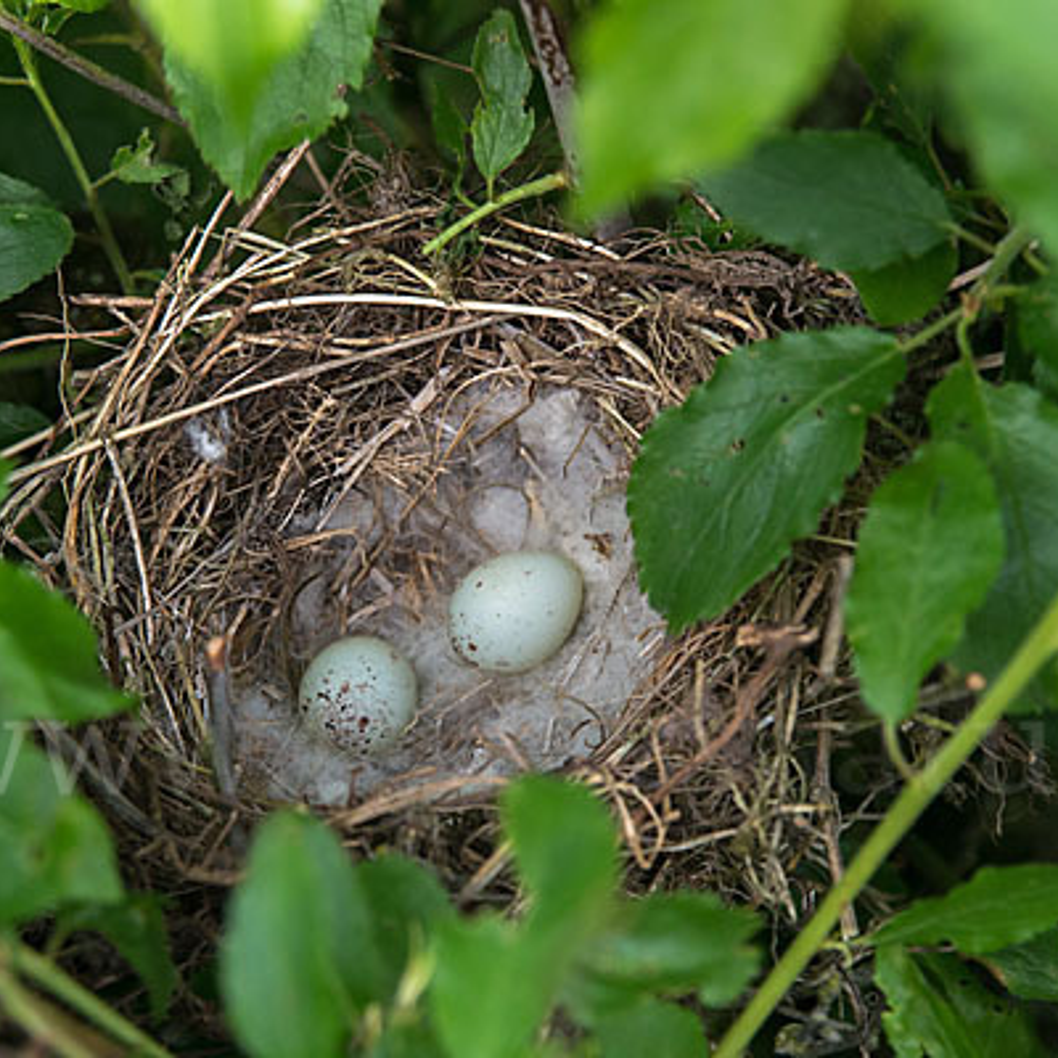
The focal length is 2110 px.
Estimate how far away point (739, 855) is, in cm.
23.7
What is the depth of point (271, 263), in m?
0.265
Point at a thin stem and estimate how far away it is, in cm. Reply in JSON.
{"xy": [75, 167], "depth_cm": 27.2}
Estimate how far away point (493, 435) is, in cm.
28.7
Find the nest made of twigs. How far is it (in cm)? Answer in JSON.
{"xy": [326, 408], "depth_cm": 27.6}
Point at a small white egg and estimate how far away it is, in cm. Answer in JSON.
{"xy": [514, 609], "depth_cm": 27.6}
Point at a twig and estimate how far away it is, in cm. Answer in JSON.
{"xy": [228, 400], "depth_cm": 26.5}
